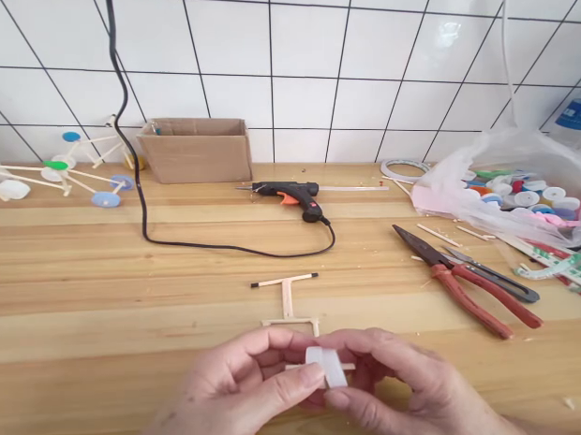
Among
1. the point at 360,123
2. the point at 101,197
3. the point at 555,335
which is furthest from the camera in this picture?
the point at 360,123

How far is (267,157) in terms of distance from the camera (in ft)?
1.826

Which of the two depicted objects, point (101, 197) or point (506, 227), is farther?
point (101, 197)

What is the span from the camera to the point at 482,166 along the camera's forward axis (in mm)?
518

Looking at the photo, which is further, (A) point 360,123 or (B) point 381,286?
(A) point 360,123

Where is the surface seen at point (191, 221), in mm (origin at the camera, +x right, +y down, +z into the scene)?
(-135, 8, 413)

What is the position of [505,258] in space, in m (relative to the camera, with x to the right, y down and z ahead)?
(0.269, 0.068, 0.348)

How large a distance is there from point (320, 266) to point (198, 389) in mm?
203

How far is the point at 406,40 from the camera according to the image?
40.8cm

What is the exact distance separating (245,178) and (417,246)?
299 millimetres

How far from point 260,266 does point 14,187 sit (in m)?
0.385

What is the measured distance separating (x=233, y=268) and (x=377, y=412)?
0.727 ft

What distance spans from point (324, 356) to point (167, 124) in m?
0.478

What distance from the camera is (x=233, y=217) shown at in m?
0.419

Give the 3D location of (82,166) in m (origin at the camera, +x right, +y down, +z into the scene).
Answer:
(-0.352, -0.115, 0.527)

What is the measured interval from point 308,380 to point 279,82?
48.2cm

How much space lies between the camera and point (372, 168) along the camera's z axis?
54.5 centimetres

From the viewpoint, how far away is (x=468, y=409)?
0.482 feet

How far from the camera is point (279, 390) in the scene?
6.21 inches

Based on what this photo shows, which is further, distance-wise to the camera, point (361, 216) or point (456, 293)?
point (361, 216)

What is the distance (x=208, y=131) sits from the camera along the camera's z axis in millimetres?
486

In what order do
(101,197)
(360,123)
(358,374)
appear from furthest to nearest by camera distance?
(360,123) > (101,197) > (358,374)

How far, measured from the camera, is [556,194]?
43.4 centimetres
